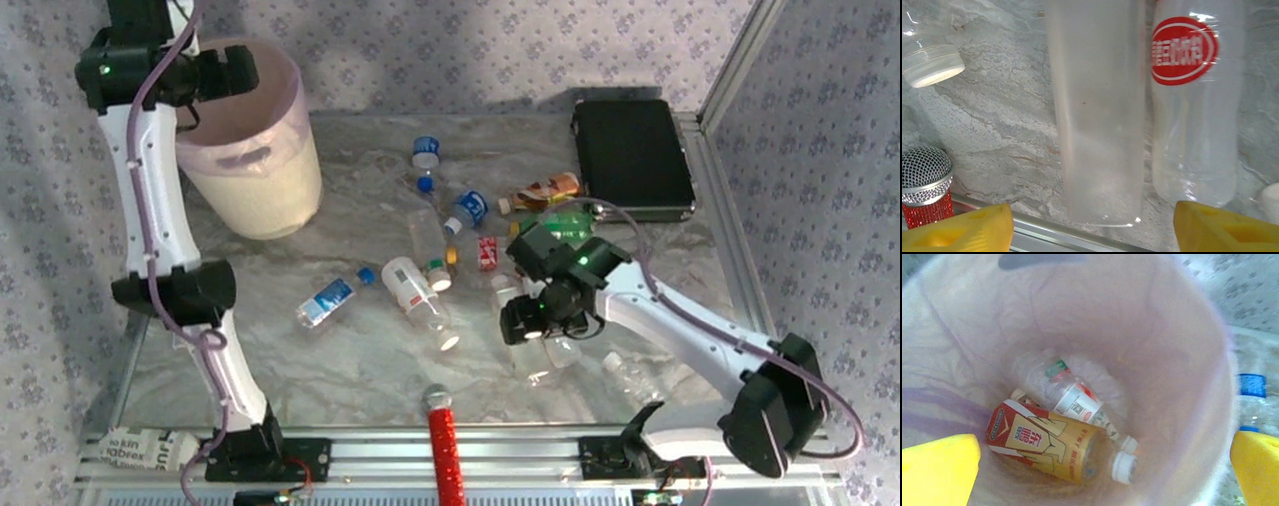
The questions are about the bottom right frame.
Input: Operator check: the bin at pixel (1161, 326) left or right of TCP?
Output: right
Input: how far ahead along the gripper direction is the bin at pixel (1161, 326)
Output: ~18.0 cm
